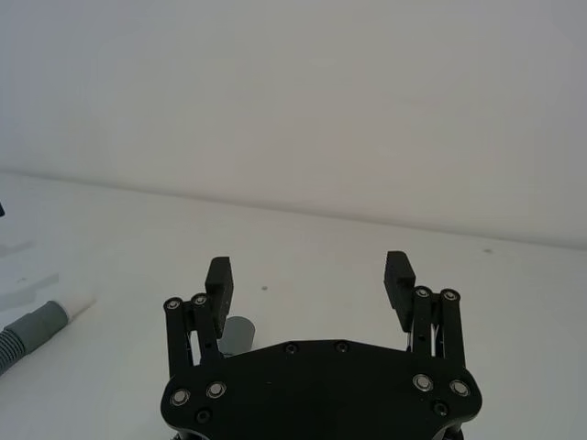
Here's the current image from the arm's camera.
Question: What's the depth of the spot at pixel (198, 219) in this frame?
Answer: The camera is 18.1 inches from the spot at pixel (198, 219).

Question: What's the depth of the spot at pixel (546, 88) in this frame?
Answer: The camera is 12.8 inches from the spot at pixel (546, 88).

Question: What's the depth of the spot at pixel (95, 63) in this frame?
Answer: The camera is 18.1 inches from the spot at pixel (95, 63).

Question: What's the depth of the spot at pixel (293, 109) in this frame?
Answer: The camera is 16.0 inches from the spot at pixel (293, 109).

Question: What's the depth of the spot at pixel (171, 97) in this frame?
Answer: The camera is 17.7 inches from the spot at pixel (171, 97).

Question: What's the depth of the spot at pixel (149, 272) in this frame?
Answer: The camera is 14.2 inches from the spot at pixel (149, 272).

Question: Could you tell me how far apart the spot at pixel (198, 219) and the spot at pixel (546, 88) really are?
Answer: Just about 15.6 inches.

